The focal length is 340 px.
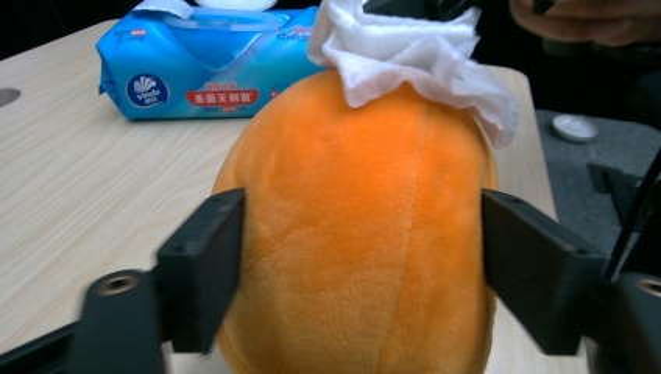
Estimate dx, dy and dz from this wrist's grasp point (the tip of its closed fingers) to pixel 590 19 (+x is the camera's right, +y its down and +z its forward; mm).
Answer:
(113, -87, 45)

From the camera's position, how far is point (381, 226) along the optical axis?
0.08 metres

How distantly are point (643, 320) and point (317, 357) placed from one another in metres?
0.06

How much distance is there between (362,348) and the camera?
7.3 centimetres

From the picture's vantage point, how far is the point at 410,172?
81 mm

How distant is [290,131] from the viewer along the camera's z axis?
91mm

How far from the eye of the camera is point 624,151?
133.0 centimetres

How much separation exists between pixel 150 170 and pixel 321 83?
21.0 centimetres

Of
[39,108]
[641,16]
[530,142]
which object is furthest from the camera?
[39,108]

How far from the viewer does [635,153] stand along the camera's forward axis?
131.9 centimetres

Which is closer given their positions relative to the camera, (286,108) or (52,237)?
(286,108)

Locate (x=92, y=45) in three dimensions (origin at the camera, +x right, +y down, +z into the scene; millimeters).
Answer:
(-312, -186, 441)

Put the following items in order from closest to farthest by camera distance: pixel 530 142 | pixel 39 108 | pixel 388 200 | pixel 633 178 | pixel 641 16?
1. pixel 388 200
2. pixel 641 16
3. pixel 530 142
4. pixel 39 108
5. pixel 633 178

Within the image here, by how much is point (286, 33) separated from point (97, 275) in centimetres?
22.2

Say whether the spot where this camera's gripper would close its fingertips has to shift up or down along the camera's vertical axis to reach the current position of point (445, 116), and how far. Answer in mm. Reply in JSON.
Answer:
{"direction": "up", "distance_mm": 27}

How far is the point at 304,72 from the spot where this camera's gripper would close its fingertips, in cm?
20.1

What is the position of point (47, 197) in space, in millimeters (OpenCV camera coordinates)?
(-200, 7, 237)

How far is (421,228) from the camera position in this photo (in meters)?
0.08

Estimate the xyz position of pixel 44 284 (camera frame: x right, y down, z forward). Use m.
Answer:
(-0.160, 0.054, 0.187)

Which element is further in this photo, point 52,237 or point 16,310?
point 52,237

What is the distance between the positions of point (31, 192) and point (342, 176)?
10.57 inches

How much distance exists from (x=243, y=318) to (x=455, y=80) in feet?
0.28

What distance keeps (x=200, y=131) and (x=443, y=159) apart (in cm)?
25.8

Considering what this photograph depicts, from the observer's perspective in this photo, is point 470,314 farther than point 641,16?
No

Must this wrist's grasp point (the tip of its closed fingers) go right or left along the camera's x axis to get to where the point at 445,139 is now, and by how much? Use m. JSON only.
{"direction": "right", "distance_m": 0.020}

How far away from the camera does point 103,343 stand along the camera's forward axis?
1.89 inches

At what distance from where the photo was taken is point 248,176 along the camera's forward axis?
0.09m
